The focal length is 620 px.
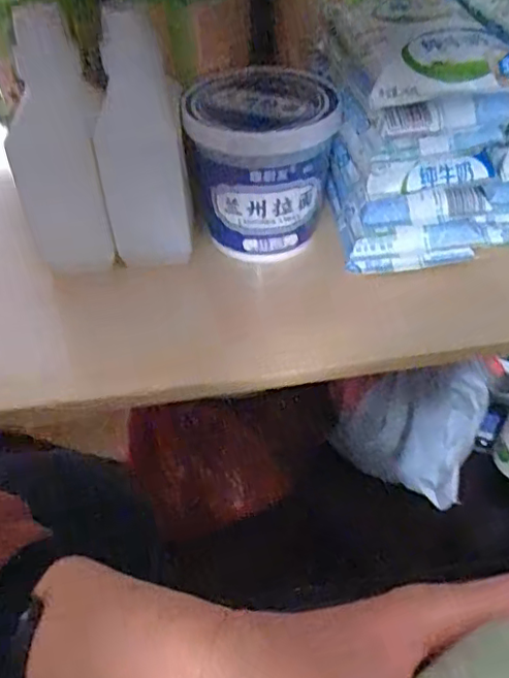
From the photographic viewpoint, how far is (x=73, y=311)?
52.3 centimetres

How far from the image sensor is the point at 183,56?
518mm

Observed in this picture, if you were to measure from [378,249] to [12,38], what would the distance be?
31.7cm

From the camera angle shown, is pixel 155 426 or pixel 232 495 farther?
pixel 232 495

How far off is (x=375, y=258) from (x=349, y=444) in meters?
0.283

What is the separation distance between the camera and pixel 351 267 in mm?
472

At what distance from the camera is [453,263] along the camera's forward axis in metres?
0.467

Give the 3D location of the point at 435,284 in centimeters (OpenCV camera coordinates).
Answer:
(13.0, -3.9, 45.2)

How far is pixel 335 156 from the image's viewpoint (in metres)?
0.453

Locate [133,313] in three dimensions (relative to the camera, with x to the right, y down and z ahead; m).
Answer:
(-0.102, -0.022, 0.523)

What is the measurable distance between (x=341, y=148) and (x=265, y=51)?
0.683ft

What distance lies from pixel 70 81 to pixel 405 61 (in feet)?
0.947

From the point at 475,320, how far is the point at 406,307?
47 mm

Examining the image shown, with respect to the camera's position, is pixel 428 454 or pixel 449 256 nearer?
pixel 449 256

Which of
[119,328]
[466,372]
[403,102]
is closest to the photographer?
[403,102]

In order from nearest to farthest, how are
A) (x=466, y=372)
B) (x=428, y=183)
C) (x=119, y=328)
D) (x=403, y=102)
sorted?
(x=403, y=102)
(x=428, y=183)
(x=119, y=328)
(x=466, y=372)

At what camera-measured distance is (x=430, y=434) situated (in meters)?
0.609

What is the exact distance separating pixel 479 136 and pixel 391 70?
0.268 feet

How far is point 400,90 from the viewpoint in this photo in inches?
14.49

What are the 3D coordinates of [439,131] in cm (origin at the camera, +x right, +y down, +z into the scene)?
(11.6, -13.0, 39.5)

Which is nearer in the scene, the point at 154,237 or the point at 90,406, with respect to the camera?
the point at 90,406

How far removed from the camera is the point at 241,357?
551 millimetres

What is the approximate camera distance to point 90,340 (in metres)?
0.537
